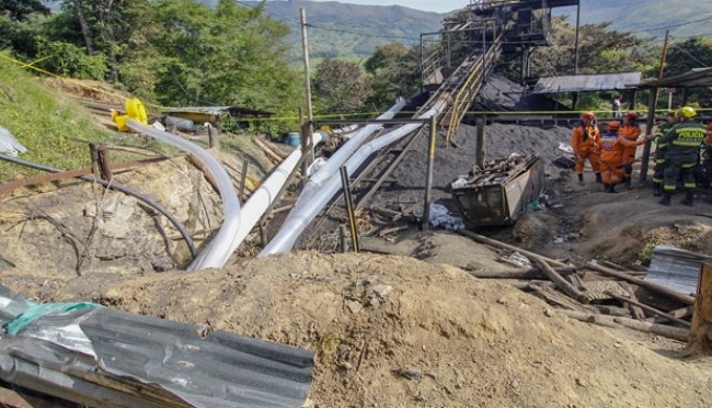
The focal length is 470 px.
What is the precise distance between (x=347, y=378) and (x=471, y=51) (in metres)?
23.0

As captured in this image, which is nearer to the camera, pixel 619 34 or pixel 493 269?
pixel 493 269

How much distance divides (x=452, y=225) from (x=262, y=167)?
575cm

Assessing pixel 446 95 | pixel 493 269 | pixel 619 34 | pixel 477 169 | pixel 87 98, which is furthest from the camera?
pixel 619 34

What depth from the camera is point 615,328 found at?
4.60 m

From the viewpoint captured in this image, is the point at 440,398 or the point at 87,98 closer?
the point at 440,398

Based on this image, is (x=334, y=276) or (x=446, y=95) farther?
(x=446, y=95)

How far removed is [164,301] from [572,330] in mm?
3006

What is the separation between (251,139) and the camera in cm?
1438

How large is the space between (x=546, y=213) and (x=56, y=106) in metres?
10.2

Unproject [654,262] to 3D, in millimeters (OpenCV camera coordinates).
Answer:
(3913, 767, 6059)

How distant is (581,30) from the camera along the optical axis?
28947mm

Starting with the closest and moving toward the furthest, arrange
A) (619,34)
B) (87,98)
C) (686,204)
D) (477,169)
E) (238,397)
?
(238,397)
(686,204)
(477,169)
(87,98)
(619,34)

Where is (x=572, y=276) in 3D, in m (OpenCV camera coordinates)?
(2.82, 0.95, 6.05)

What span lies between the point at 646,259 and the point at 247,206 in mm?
6125

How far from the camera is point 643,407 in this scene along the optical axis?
2775 mm

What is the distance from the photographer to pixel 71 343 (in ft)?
9.05

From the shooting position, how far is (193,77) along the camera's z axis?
61.2ft

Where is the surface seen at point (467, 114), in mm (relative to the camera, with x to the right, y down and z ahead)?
(4195, -3368, 17493)

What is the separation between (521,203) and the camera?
9.48 meters

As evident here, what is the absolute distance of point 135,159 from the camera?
8.84 meters

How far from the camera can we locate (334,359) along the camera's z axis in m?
2.95

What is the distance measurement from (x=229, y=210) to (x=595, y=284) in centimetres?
501
